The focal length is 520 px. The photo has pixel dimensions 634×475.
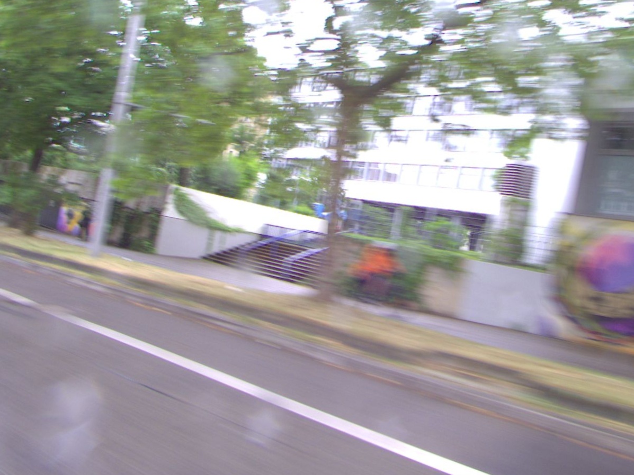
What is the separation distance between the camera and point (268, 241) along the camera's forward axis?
25449 mm

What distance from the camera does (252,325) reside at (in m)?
8.25

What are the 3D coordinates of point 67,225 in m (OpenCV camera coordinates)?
(-15.06, -0.69, 33.73)

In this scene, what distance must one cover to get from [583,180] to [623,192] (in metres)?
0.98

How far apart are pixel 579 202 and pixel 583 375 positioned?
7.21 metres

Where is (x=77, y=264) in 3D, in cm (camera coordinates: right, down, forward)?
(-559, 61, 1300)

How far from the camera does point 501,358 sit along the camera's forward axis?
699 cm

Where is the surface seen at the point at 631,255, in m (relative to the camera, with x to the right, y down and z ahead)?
(7.38, 0.40, 11.57)

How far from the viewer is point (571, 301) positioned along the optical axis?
12439 millimetres

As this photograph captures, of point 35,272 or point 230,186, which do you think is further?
point 230,186

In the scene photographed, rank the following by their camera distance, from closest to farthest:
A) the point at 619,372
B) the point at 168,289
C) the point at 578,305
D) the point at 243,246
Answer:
the point at 619,372
the point at 168,289
the point at 578,305
the point at 243,246

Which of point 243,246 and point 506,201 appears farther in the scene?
point 243,246

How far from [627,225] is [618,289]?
1.48m

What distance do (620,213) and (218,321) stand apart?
985cm

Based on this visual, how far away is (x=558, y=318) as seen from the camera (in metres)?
12.6

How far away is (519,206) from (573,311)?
522 centimetres

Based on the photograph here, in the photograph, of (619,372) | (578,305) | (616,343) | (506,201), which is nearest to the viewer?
(619,372)

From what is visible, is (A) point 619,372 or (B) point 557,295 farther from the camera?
(B) point 557,295

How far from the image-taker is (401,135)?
13.0 metres

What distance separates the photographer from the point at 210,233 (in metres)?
27.7

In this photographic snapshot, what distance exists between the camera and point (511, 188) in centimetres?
1694

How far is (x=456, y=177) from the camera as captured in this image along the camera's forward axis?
53478mm

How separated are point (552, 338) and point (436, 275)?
13.9 ft
